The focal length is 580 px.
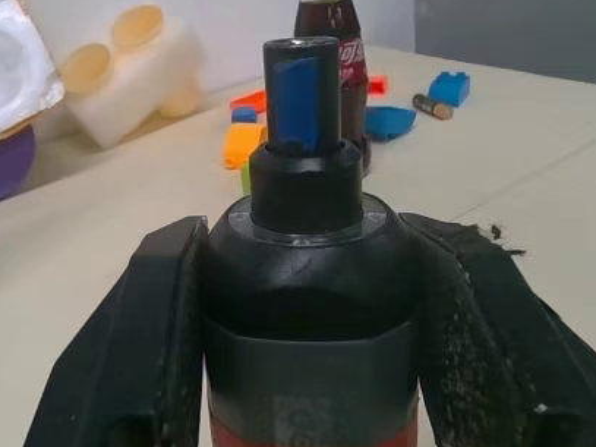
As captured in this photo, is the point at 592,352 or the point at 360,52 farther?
the point at 360,52

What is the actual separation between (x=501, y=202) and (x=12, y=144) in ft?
1.245

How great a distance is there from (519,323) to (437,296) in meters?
0.015

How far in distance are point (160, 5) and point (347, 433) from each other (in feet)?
1.939

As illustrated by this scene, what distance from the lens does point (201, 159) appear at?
1.657 ft

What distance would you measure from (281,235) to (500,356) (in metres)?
0.033

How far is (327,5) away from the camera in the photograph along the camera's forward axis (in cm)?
39.0

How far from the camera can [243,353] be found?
8.2 cm

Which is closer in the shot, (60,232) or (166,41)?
(60,232)

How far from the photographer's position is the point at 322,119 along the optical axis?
8.0 centimetres

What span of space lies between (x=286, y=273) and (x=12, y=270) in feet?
1.171

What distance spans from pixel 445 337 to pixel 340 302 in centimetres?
1.4

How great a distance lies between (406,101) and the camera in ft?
1.849

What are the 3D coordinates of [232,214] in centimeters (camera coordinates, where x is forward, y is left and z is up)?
(9.1, 1.0, 0.1)

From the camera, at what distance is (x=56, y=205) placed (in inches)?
18.16

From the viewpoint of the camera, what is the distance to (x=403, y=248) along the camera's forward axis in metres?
0.085

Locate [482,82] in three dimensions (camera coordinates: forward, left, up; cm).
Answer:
(58.5, -18.4, 14.2)

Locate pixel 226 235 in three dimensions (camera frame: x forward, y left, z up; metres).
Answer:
(0.086, 0.011, -0.002)

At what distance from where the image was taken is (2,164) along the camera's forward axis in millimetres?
462

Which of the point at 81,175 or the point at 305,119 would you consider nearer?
the point at 305,119

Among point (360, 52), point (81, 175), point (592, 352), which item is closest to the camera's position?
point (592, 352)

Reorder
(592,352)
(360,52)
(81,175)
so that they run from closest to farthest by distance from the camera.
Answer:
(592,352)
(360,52)
(81,175)

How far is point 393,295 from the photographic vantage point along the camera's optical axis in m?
0.081
